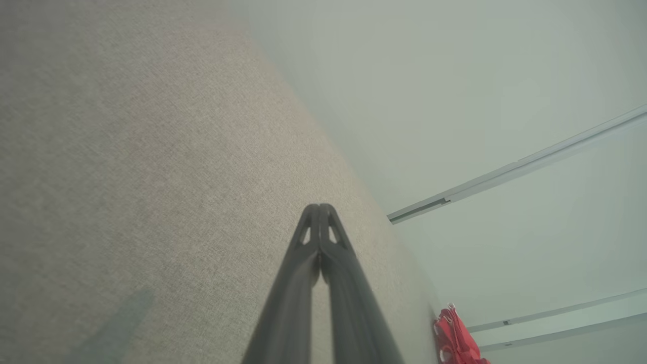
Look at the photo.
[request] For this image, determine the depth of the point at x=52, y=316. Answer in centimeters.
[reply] Close to 11.1 cm.
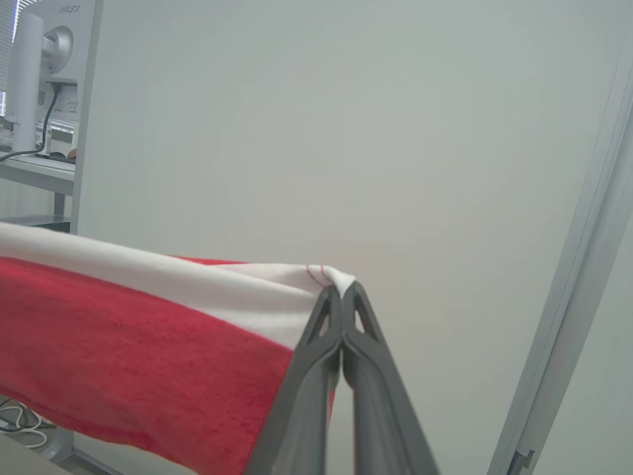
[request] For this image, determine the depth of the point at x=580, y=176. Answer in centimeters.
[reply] Close to 35.1 cm.
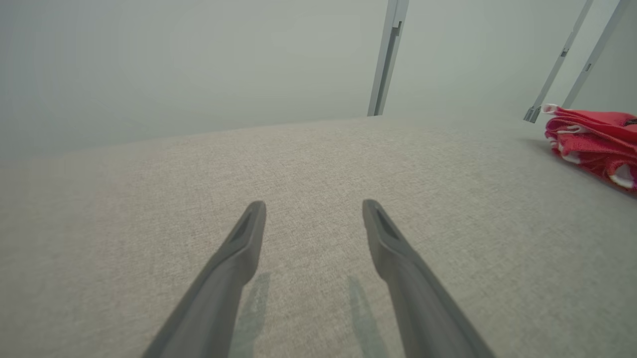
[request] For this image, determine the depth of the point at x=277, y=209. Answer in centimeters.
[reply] Close to 17.2 cm.
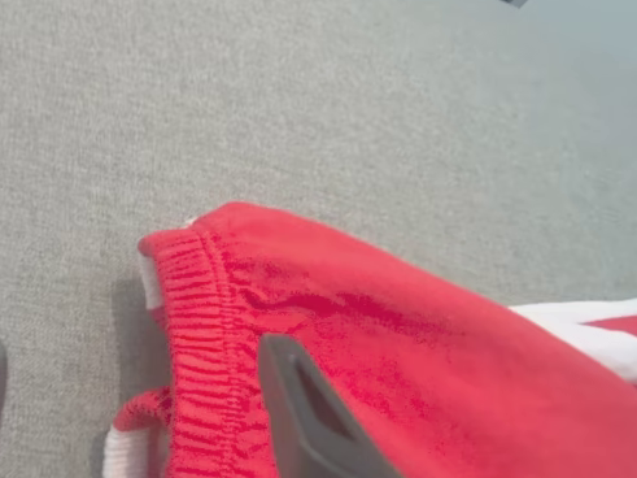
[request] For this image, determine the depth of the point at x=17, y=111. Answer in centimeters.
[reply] Close to 19.8 cm.
